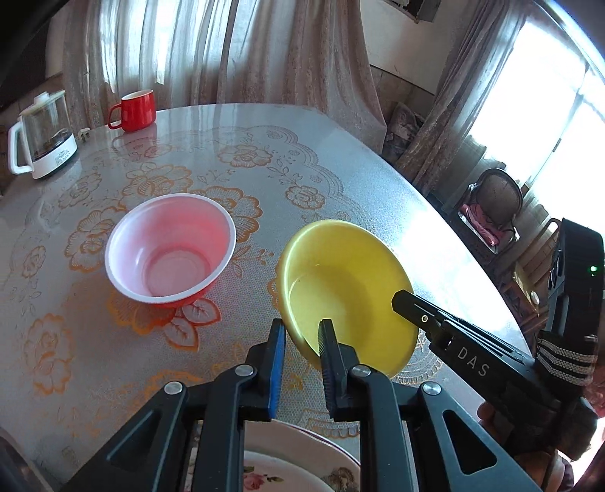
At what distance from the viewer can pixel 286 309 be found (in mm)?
125

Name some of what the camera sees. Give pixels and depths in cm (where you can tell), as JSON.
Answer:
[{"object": "yellow bowl", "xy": [348, 288], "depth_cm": 19.4}, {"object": "tabletop", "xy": [340, 167], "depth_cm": 40.7}, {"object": "flowered plate", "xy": [299, 466]}, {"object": "red bowl", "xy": [170, 248], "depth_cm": 21.0}]

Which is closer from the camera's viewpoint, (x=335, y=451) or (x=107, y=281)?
(x=335, y=451)

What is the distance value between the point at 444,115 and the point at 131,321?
2.42 metres

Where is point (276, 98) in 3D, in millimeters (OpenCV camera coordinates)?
(-161, -1136, 1296)

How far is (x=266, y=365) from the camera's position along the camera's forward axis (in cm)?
8.1

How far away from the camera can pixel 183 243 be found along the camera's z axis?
213mm

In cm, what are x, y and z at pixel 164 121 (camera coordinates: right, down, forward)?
(-32.5, -34.3, 40.9)

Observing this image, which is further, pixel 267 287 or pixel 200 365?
pixel 267 287

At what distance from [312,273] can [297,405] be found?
110 mm

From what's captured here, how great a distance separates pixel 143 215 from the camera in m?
0.18

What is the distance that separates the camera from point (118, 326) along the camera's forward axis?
159mm

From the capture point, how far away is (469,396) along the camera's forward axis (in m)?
0.19

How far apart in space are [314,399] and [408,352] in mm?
85

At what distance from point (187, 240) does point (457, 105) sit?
2.33 m

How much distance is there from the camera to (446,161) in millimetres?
1694

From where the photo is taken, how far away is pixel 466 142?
1.49 meters

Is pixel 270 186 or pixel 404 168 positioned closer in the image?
pixel 270 186
